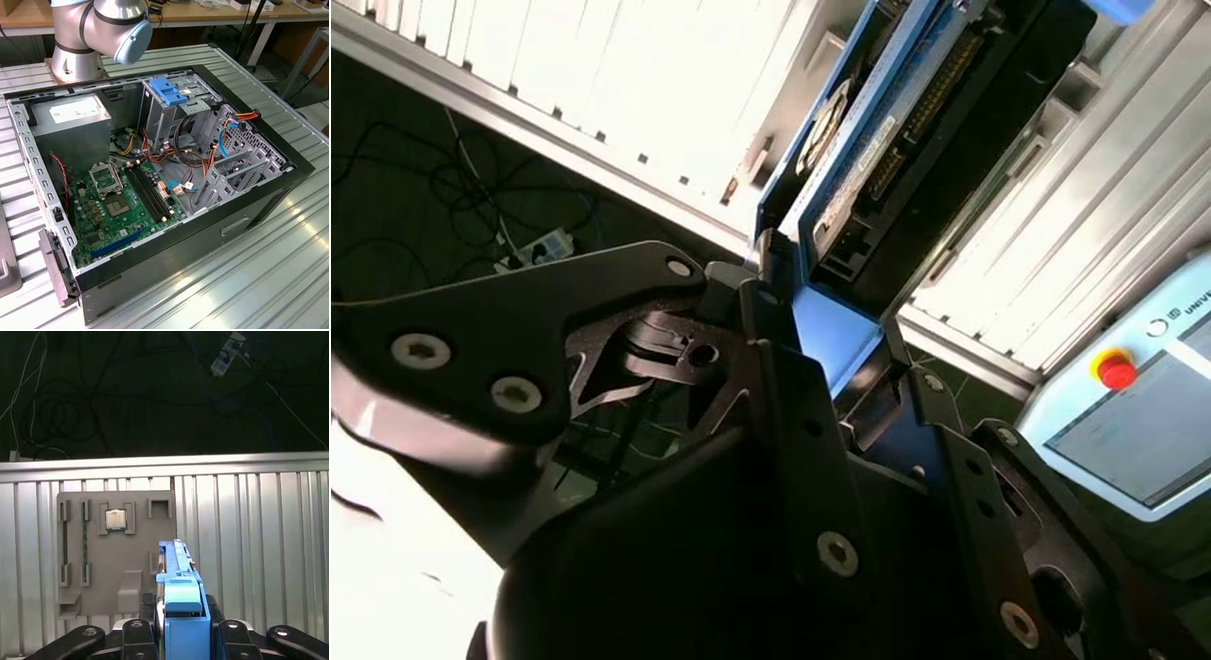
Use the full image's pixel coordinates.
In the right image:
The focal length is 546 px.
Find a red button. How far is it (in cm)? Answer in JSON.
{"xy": [1115, 369], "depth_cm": 48.3}
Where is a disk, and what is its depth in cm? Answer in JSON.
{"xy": [909, 124], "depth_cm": 12.4}
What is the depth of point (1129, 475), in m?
0.573
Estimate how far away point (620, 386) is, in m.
0.106
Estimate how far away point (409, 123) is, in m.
1.292
